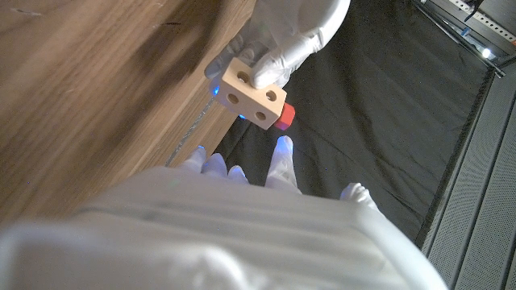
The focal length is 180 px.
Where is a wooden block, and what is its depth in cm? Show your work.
Location: (262, 101)
Endpoints: (222, 76), (280, 115)
Apparent span = √((280 − 222)² + (115 − 76)²) = 70 px
Physical span ≈ 6.4 cm
Depth = focal length × physical span ÷ apparent span = 180 × 6.4 ÷ 70 = 16.5 cm
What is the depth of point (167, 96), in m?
0.25
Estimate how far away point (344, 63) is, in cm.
76.5
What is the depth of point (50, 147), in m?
0.15
